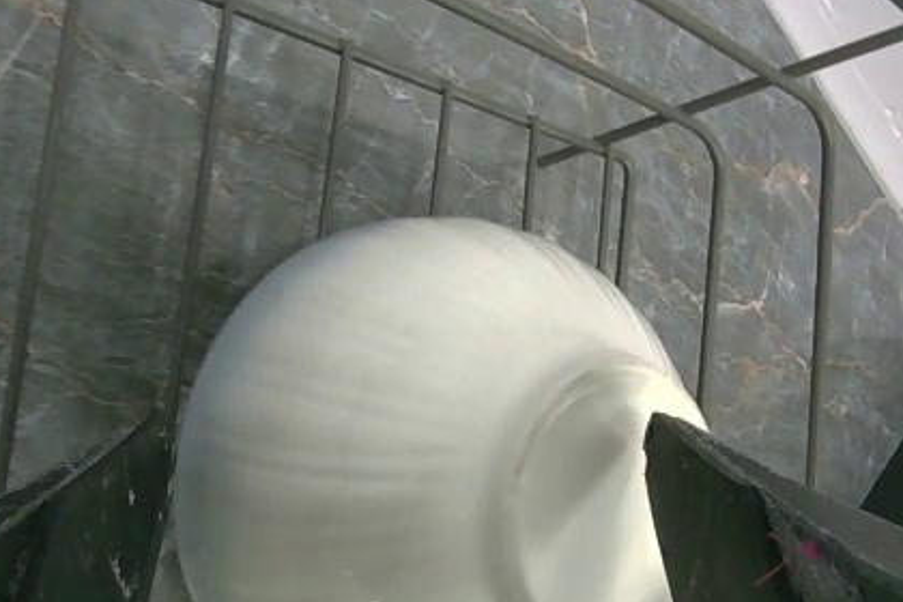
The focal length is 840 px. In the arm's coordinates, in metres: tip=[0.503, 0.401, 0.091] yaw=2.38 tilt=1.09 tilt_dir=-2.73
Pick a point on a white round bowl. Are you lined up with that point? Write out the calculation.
White round bowl: at (379, 534)
Spot straight below the gripper: (406, 437)
Offset right in the image ≈ -0.010 m
Offset up in the image ≈ -0.015 m
Image right, in the arm's axes = (cos(yaw), sin(yaw)) = (cos(2.38), sin(2.38)) = (-0.724, 0.690)
Image up, in the arm's axes = (-sin(yaw), cos(yaw)) = (-0.690, -0.724)
Move = offset right × image right + offset up × image up = -0.010 × (-0.724, 0.690) + (-0.015) × (-0.690, -0.724) = (0.018, 0.004) m
Goal = tip + move = (0.503, 0.401) + (0.018, 0.004) = (0.521, 0.405) m
Distance to move = √(0.018² + 0.004²) = 0.018 m
Lined up (within 0.02 m)? 0.018 < 0.02, so yes
